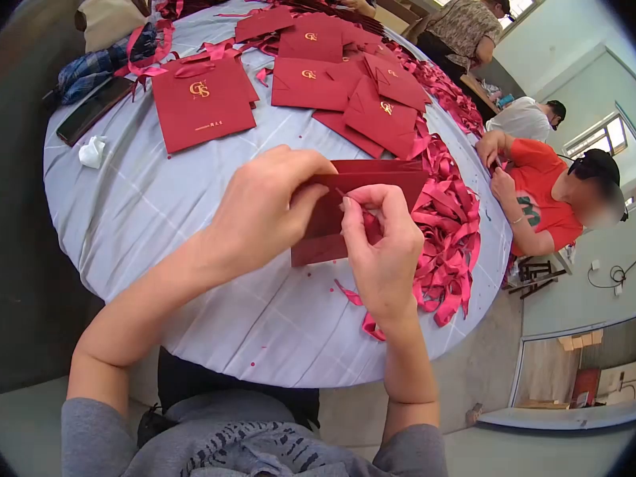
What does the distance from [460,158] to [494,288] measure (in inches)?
14.01

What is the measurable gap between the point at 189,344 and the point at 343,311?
19.5 centimetres

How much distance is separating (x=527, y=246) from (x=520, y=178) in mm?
234

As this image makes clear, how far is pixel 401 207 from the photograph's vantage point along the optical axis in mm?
185

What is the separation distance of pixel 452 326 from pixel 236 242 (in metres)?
0.392

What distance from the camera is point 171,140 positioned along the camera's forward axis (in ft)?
0.918

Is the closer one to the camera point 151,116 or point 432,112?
point 151,116

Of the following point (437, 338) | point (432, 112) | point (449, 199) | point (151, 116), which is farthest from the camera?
point (432, 112)

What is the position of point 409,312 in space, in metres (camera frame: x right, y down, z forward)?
(0.085, 0.069, 0.209)

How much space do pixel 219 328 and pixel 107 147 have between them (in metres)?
0.306

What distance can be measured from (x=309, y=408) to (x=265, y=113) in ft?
1.923

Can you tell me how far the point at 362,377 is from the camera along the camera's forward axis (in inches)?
11.30

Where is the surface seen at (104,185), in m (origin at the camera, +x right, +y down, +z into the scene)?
(-0.292, -0.075, 0.235)

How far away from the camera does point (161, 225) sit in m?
0.252

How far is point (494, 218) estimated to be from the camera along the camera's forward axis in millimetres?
553

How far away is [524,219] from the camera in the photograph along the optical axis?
555mm

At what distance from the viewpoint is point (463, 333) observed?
0.375m

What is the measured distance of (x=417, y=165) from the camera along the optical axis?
0.225 m

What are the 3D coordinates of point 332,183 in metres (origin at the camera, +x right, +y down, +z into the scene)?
(0.013, -0.049, 0.216)

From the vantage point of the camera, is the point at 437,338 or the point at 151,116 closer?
the point at 151,116

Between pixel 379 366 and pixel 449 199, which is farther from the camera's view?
pixel 449 199

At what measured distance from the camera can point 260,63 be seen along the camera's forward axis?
0.407 meters

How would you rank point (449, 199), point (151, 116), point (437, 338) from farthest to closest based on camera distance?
point (449, 199) > point (437, 338) > point (151, 116)
